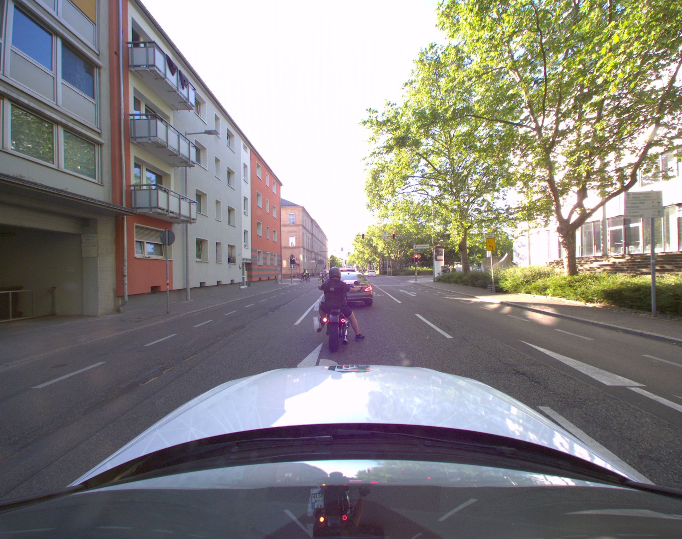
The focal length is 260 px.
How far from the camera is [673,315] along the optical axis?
272 inches

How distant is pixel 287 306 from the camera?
11.1m

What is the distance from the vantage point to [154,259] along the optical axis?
11.1m

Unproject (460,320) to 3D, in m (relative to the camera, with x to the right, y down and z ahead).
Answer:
(3.42, 1.53, 7.59)

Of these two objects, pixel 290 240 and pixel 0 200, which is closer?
pixel 0 200

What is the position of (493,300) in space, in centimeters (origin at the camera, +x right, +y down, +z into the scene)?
(700, 151, 1212)

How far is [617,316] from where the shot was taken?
24.2ft

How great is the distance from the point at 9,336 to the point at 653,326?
52.0ft

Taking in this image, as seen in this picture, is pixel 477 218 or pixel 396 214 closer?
pixel 477 218

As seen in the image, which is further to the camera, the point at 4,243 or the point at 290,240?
the point at 290,240

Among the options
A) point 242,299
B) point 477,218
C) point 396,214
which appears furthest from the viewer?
point 396,214

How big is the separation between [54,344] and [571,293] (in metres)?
16.2

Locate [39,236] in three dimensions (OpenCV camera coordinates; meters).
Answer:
(-10.91, -1.12, 9.09)

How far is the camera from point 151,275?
1096 centimetres

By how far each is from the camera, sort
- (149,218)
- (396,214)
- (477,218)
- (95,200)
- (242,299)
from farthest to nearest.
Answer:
1. (396,214)
2. (477,218)
3. (242,299)
4. (149,218)
5. (95,200)

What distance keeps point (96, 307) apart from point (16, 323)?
1761mm

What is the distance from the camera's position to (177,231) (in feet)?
41.8

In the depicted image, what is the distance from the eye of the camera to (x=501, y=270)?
15.3m

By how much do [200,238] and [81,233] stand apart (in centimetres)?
588

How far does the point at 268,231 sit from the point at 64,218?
1899 centimetres

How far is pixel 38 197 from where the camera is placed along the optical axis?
6.88m

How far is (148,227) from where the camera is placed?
1090 cm

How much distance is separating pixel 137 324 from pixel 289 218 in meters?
42.6
